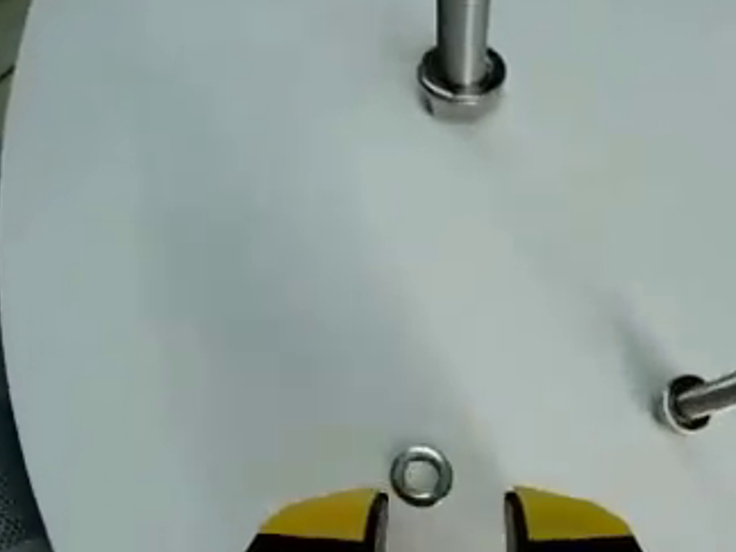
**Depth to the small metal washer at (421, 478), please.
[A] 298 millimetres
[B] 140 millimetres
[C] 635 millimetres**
[B]

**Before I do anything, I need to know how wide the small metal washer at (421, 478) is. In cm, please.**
2.0 centimetres

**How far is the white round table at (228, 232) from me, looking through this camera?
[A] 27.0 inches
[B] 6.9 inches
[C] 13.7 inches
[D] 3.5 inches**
[B]

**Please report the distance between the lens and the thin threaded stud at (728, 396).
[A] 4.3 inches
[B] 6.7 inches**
[A]

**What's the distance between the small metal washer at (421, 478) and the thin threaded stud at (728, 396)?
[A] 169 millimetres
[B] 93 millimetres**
[B]

